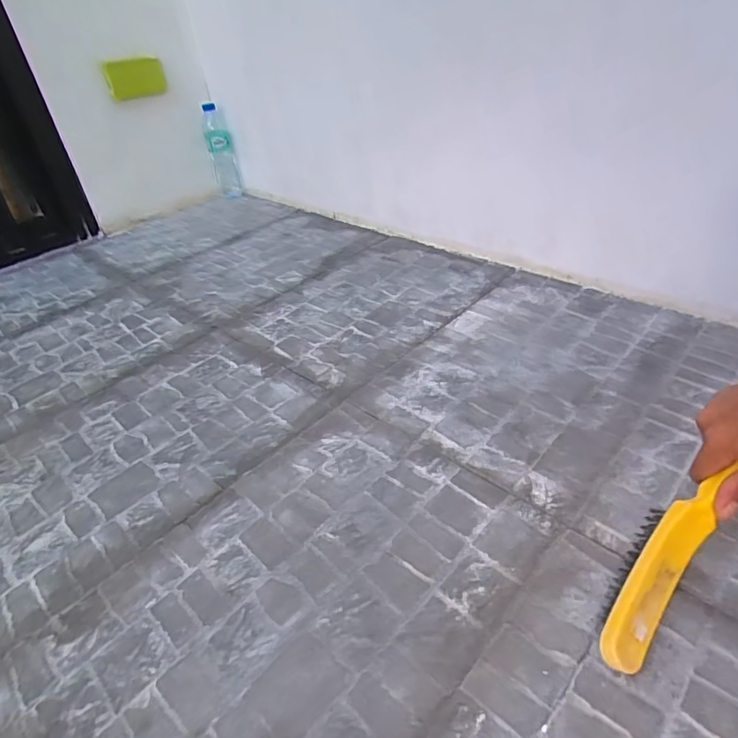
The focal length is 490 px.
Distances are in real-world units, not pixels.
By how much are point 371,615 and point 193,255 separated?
875 mm

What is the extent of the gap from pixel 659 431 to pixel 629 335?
18.9 cm

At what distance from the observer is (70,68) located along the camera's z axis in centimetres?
101.4

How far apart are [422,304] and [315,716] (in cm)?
59.0

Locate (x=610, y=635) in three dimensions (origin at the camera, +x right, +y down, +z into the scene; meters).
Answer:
(0.175, 0.193, 0.356)

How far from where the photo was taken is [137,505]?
20.84 inches

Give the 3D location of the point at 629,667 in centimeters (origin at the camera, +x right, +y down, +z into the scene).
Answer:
(18.5, 21.2, 35.0)

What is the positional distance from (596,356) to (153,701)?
0.61m

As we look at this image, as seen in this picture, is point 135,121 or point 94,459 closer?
point 94,459

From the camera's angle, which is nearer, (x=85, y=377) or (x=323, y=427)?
(x=323, y=427)

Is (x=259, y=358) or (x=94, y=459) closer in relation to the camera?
(x=94, y=459)

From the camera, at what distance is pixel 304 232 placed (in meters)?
1.11

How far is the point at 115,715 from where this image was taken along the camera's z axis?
371mm

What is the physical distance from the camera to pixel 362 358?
70.3cm

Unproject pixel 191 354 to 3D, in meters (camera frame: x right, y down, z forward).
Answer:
(-0.274, -0.022, 0.760)

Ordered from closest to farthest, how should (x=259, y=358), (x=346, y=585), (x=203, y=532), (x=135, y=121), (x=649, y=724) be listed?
(x=649, y=724), (x=346, y=585), (x=203, y=532), (x=259, y=358), (x=135, y=121)

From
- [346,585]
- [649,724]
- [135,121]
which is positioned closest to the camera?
[649,724]

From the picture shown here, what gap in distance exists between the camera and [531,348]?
68.8 centimetres

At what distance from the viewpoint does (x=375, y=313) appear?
0.80 m

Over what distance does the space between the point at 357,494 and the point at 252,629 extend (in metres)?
0.16

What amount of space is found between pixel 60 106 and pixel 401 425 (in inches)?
41.57

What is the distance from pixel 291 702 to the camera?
1.209 feet

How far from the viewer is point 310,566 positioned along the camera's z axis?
45.4 cm
